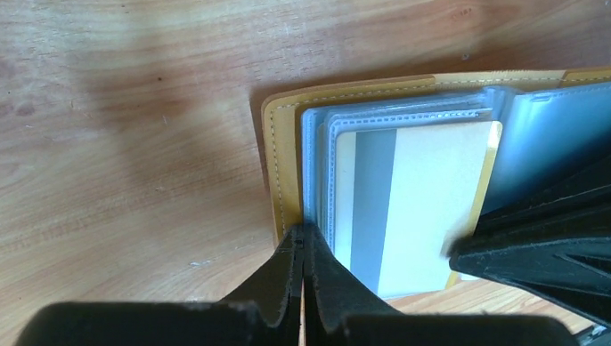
Which is farther from the spot the photo was taken from, the point at column 496, row 172 or the point at column 244, row 5?
[a] the point at column 496, row 172
[b] the point at column 244, row 5
-> a
How far is it from the point at column 59, row 309 over to the point at column 496, row 172?
[a] 38 millimetres
[b] 142 millimetres
[c] 91 millimetres
[d] 59 millimetres
-> b
Camera distance of the point at column 207, row 54?
[a] 71 millimetres
[b] 112 millimetres
-> b
How far is the point at column 161, row 152 from me, looking through this camera?
[a] 63 millimetres
[b] 17 millimetres
[c] 120 millimetres
[d] 33 millimetres
-> c
does the point at column 123, row 116 sit further than 200 millimetres away from the lens
[a] Yes
[b] No
-> b
What is the Euclidean distance between the point at column 244, row 5 and the point at column 161, row 152?
[a] 6 millimetres
[b] 50 millimetres
[c] 25 millimetres
[d] 13 millimetres
-> b
